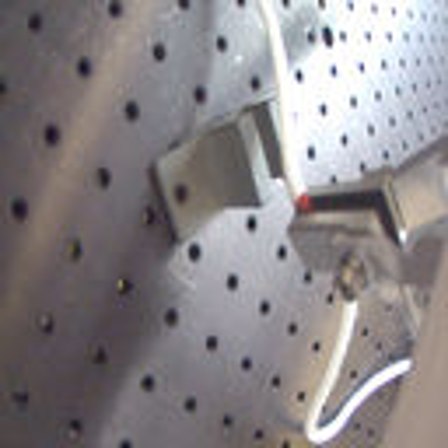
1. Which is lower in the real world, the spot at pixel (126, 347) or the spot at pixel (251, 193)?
spot at pixel (126, 347)
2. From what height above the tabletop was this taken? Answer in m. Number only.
0.142
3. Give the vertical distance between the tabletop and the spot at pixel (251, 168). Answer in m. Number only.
0.027
